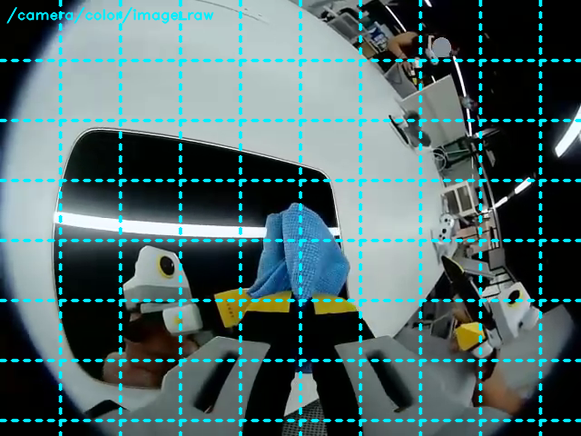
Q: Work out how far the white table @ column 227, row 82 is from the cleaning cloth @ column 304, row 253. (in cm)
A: distance from the white table @ column 227, row 82 to the cleaning cloth @ column 304, row 253 is roughly 17.9 cm
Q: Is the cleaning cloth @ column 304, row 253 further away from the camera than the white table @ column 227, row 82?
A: no
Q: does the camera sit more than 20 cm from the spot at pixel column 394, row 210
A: yes
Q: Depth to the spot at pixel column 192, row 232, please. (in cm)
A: The distance between the camera and the spot at pixel column 192, row 232 comes out to 10.6 cm.
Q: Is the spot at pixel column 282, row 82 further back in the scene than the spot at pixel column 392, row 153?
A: no
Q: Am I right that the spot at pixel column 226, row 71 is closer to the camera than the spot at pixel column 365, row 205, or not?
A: yes
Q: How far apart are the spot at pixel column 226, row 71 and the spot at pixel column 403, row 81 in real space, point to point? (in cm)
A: Between the spot at pixel column 226, row 71 and the spot at pixel column 403, row 81, the distance is 147.2 cm.
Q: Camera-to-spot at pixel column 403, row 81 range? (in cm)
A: From the lens, the spot at pixel column 403, row 81 is about 101.5 cm away.
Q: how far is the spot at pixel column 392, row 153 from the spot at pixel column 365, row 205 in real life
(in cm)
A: Straight-line distance, the spot at pixel column 365, row 205 to the spot at pixel column 392, row 153: 24.3 cm.
